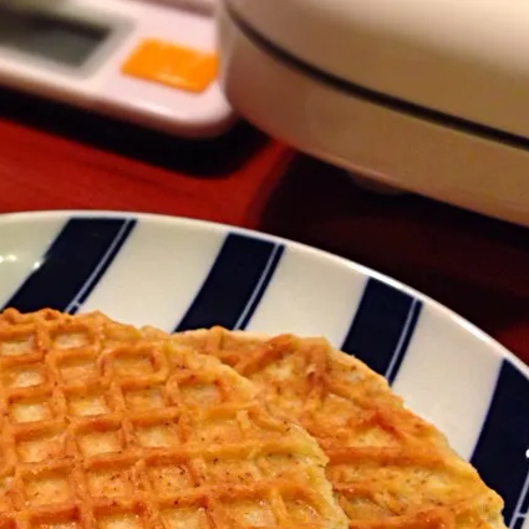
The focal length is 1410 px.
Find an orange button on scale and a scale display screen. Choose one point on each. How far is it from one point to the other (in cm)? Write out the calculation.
Orange button on scale: at (172, 65), depth ≈ 43.2 cm
Scale display screen: at (37, 32), depth ≈ 45.4 cm
Offset across the image ≈ 4.5 cm
Depth offset = 45.4 - 43.2 = 2.2 cm
Distance = √(offset across the image² + depth offset²) = √(4.5² + 2.2²) = 5.0 cm
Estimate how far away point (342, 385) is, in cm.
33.0
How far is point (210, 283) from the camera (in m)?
0.360
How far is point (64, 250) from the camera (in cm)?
36.5
